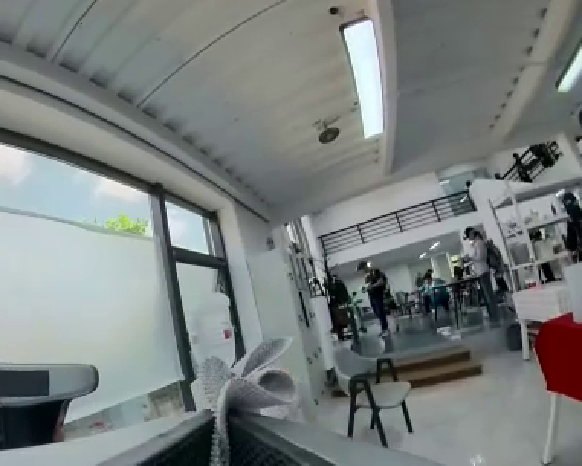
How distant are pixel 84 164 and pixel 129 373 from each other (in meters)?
1.581

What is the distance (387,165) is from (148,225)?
301.9 cm

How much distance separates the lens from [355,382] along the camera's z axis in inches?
51.91

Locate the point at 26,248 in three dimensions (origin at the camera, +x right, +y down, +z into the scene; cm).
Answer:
(-140.5, -3.3, 76.1)

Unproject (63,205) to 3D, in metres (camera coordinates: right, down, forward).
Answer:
(-1.423, -0.290, 1.079)

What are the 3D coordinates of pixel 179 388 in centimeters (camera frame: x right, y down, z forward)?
(-83.9, 121.2, 138.6)

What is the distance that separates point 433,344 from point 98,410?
3799 millimetres

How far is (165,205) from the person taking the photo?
6.907 ft

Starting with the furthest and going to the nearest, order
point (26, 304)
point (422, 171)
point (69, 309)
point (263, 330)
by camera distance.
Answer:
1. point (422, 171)
2. point (263, 330)
3. point (69, 309)
4. point (26, 304)

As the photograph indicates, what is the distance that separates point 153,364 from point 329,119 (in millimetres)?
2759

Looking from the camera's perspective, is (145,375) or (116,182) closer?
(145,375)

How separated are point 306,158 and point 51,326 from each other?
9.753 feet

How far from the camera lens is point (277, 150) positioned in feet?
8.761

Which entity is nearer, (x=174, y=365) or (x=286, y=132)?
(x=174, y=365)

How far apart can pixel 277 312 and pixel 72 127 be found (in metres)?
2.330

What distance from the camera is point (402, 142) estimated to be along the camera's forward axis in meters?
3.059

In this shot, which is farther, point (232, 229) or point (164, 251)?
point (232, 229)

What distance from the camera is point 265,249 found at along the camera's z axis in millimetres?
3193

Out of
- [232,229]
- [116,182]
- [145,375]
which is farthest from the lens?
[232,229]

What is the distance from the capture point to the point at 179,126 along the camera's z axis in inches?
74.20

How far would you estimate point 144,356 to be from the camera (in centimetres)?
121.7

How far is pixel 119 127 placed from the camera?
4.640 ft

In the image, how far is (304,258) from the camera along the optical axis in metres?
3.320
